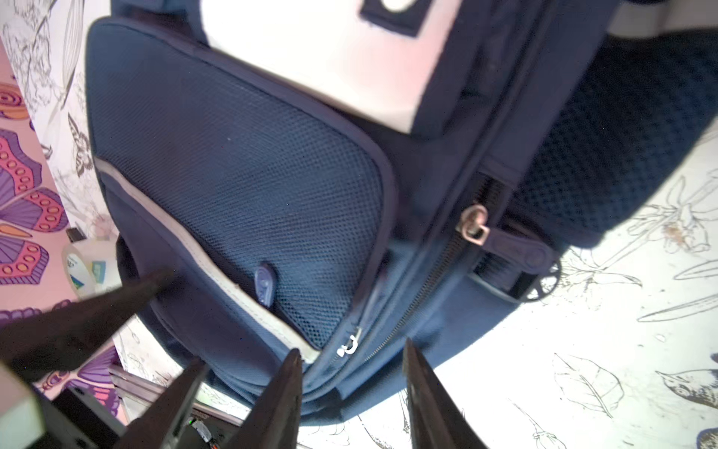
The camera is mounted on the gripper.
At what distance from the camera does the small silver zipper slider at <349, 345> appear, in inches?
5 in
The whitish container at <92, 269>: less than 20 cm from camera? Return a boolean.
False
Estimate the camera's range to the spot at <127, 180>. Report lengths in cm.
17 cm
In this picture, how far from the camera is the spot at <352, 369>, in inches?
5 in
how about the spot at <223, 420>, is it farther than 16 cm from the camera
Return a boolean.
True
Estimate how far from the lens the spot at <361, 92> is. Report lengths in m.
0.09 m
